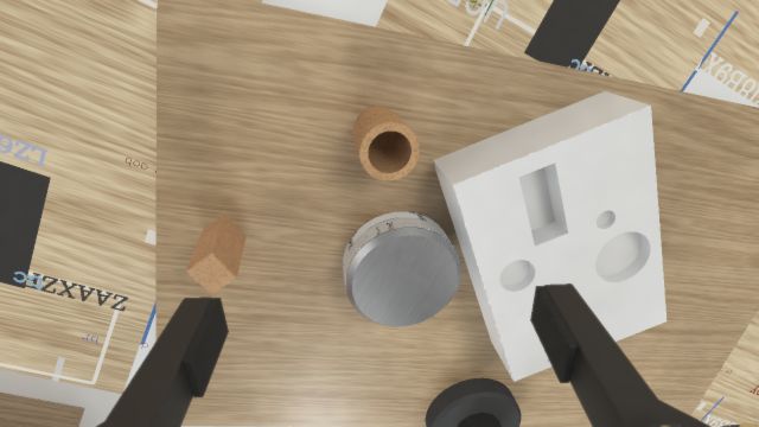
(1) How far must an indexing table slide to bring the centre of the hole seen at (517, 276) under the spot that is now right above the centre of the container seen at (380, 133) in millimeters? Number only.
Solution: 134
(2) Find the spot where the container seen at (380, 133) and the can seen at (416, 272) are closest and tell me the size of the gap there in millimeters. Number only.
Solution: 44
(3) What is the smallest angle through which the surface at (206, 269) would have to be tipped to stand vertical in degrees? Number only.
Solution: 90
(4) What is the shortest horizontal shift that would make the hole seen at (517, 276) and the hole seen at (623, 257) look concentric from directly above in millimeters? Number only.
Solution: 80
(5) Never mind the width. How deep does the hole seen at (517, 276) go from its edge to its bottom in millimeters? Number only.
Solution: 9
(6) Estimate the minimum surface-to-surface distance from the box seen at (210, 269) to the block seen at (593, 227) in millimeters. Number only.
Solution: 145
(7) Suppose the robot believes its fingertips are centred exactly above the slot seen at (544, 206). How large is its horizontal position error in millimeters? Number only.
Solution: 141
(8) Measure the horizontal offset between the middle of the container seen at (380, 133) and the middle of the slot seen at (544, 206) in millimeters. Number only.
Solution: 113
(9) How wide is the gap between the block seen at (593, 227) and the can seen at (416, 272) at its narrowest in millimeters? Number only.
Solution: 8
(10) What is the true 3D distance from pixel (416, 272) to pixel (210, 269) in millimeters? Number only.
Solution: 137
